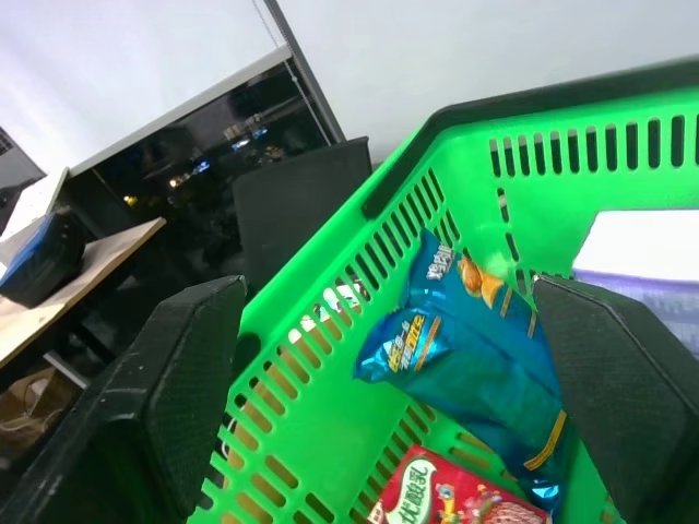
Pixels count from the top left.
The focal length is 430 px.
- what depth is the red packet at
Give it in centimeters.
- approximately 28.1 centimetres
